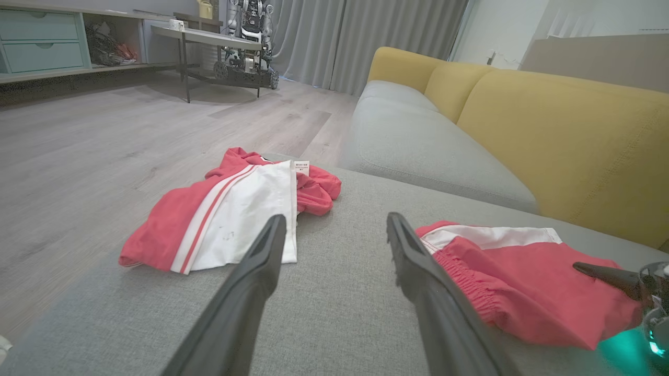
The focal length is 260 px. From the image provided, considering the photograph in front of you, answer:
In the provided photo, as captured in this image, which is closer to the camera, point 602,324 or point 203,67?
point 602,324

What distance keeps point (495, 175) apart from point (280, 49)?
11.246ft

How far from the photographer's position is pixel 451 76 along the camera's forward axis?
1.868 m

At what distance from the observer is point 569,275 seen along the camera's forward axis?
0.292 meters

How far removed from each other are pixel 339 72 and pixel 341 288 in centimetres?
353.5

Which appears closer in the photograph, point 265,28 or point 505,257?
point 505,257

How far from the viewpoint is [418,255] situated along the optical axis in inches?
3.09

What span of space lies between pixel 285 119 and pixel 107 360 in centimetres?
187.0

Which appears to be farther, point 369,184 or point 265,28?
point 265,28

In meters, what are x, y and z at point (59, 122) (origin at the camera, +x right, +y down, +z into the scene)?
(-1.374, -0.292, 1.241)

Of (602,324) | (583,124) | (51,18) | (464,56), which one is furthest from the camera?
(464,56)

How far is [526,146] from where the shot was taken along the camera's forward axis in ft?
2.828

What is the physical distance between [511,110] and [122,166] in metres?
1.603

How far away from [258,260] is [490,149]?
1231 millimetres

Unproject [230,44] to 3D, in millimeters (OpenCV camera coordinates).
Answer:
(-705, -956, 1793)

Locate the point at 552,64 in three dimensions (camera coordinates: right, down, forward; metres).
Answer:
(1.165, -0.606, 1.282)

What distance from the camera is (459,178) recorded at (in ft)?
2.252

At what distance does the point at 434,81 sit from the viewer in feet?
7.455

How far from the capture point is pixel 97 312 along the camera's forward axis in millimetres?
210

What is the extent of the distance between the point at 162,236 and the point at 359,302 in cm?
19.9

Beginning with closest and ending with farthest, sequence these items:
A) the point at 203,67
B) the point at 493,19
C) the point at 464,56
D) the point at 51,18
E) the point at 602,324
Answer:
the point at 602,324 < the point at 51,18 < the point at 493,19 < the point at 464,56 < the point at 203,67

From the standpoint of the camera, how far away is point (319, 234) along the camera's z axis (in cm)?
32.0

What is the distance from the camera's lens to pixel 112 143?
1176mm
